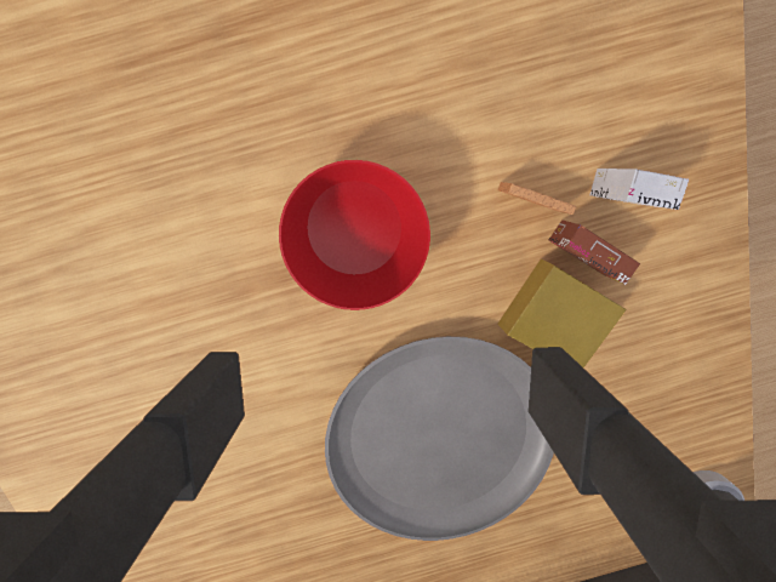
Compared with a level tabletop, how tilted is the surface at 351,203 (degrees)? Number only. 0
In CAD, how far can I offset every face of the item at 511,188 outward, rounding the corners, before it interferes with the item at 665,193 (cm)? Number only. 2.6
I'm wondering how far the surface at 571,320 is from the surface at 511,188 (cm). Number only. 13.1
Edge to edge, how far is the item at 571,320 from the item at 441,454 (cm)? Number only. 1.4
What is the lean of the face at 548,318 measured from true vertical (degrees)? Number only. 90
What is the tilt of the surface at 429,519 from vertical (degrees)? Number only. 67
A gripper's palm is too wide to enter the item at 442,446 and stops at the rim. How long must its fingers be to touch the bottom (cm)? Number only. 1.5
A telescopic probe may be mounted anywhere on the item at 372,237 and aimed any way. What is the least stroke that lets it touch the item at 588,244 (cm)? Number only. 11.8
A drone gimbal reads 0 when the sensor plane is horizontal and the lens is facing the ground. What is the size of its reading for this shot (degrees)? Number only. 17
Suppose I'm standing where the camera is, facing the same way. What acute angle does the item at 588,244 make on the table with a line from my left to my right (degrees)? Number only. 30
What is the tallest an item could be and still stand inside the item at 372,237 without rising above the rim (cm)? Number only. 5.0
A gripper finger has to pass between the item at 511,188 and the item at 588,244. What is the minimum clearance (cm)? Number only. 0.9
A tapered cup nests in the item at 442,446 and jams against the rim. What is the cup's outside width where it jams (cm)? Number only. 22.1
